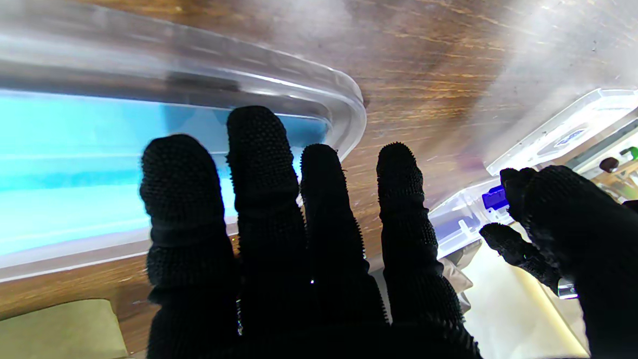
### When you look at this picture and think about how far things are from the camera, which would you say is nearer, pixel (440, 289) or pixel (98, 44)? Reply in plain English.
Pixel (98, 44) sits closer.

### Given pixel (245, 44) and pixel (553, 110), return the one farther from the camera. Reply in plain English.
Pixel (553, 110) is further away.

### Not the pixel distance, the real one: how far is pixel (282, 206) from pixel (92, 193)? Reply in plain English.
About 0.074 m apart.

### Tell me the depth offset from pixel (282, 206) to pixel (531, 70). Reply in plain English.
The gap is 0.099 m.

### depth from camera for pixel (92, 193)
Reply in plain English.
The depth is 0.104 m.

